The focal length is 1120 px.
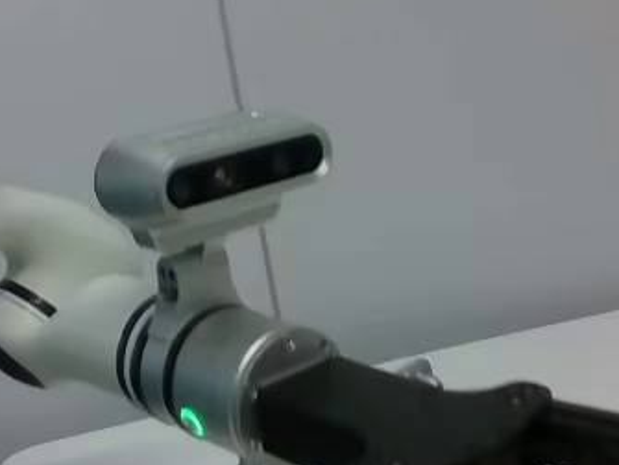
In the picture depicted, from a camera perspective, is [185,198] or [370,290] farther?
[370,290]

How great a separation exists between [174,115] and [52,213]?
10.95 inches

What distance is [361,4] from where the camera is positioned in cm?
86.5

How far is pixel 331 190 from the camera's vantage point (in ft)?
2.905

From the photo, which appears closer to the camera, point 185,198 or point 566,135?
point 185,198

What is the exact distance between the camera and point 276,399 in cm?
44.3

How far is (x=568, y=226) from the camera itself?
0.942 metres

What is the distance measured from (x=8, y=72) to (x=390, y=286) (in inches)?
13.53

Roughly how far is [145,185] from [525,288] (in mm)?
556

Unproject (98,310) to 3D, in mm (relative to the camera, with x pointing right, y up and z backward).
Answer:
(-103, -39, -543)

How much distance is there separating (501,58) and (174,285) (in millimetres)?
490

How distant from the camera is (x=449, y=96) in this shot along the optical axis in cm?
89.7

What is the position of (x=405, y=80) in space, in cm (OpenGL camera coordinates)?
(7.5, 12.0, -88.5)

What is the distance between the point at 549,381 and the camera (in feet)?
2.679

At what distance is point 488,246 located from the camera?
92.8cm

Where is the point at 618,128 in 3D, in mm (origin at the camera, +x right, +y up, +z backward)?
(252, 85, -939)

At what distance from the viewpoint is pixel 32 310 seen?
56.7 centimetres

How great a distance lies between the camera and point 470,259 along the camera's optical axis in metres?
0.925

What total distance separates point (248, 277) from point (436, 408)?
18.40 inches

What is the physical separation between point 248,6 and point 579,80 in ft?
0.916

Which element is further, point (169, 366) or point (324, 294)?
point (324, 294)
